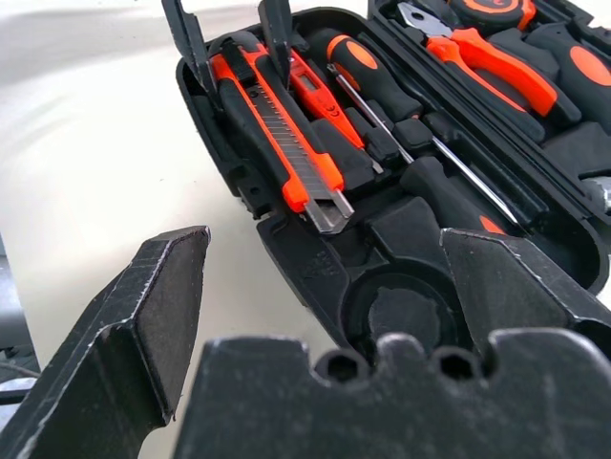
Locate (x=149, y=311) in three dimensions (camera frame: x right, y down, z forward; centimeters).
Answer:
(-2.6, 1.4, 6.3)

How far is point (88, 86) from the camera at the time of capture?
259 millimetres

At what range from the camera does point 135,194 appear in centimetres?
21.8

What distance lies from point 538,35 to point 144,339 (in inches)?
12.45

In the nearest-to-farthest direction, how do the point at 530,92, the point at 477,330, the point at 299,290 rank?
the point at 477,330 → the point at 299,290 → the point at 530,92

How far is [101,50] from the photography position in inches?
10.92

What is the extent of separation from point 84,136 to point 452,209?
224 mm

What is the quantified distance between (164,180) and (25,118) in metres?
0.11

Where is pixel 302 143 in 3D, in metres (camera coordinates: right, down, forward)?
(0.000, -0.043, 0.195)

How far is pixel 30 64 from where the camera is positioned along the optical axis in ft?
0.88

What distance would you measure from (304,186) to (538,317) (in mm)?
129

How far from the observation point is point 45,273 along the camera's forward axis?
0.628 ft

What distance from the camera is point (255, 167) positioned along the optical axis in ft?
0.65

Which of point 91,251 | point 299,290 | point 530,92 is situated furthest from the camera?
point 530,92

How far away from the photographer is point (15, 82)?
0.26 metres

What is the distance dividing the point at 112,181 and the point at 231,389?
0.21 m

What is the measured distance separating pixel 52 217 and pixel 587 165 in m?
0.30

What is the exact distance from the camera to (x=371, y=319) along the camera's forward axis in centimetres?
16.7

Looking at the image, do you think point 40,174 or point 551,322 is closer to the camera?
point 551,322

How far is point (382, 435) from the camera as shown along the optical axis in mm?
41

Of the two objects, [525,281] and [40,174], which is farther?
[40,174]

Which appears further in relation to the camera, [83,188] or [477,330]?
[83,188]

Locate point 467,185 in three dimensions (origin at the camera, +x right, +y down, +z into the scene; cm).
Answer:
(9.3, -2.4, 21.4)
